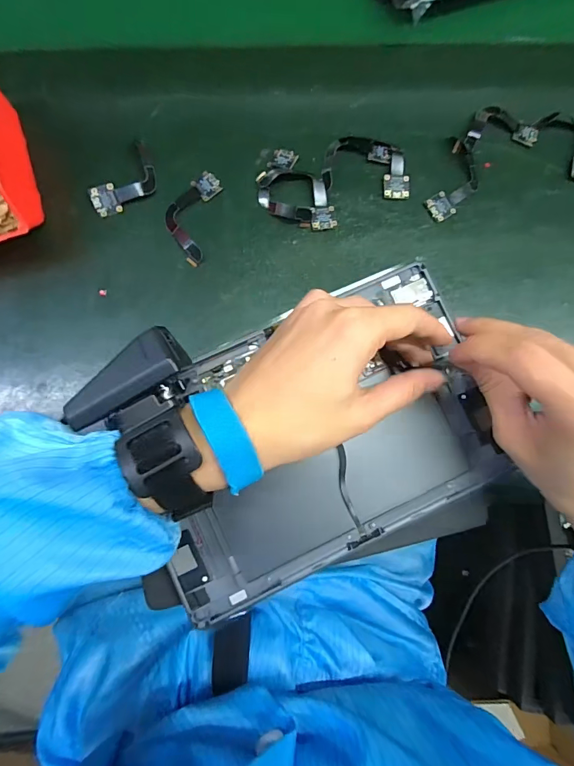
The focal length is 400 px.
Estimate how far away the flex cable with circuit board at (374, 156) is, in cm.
32.6
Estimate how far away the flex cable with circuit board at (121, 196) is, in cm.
31.4
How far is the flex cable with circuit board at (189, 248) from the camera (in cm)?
31.7
